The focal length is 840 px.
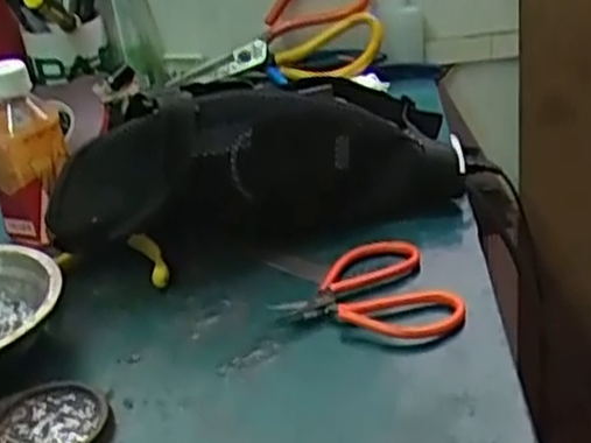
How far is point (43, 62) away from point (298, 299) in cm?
41.1

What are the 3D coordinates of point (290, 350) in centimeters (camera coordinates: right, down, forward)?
(-0.3, 7.5, 48.8)

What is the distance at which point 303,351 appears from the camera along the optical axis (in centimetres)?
48.8

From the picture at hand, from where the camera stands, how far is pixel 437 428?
1.378 feet

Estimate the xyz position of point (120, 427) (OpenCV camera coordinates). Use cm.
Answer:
(-9.4, 11.0, 44.5)

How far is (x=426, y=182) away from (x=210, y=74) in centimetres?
31.8

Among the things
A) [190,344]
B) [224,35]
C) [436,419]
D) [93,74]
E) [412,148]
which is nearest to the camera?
[436,419]

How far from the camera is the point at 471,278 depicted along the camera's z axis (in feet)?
1.693

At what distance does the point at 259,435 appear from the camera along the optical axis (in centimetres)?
42.4

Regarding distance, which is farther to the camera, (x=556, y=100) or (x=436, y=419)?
(x=556, y=100)

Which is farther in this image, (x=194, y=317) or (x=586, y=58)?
(x=586, y=58)

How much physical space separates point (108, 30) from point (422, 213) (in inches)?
15.53

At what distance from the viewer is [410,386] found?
45.3 cm

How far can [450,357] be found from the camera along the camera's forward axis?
46.1cm

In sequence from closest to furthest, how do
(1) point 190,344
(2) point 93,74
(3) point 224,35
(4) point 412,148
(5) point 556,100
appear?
(1) point 190,344
(4) point 412,148
(5) point 556,100
(2) point 93,74
(3) point 224,35

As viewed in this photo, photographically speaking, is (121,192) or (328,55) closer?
(121,192)

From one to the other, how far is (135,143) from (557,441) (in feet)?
2.194

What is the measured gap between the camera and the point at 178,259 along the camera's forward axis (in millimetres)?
558

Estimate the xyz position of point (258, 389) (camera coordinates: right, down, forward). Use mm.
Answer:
(-20, 93, 458)

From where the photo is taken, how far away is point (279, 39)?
76.5 cm

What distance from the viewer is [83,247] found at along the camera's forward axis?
1.793ft

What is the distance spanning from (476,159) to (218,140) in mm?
260

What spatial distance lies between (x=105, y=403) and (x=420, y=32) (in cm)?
44.0
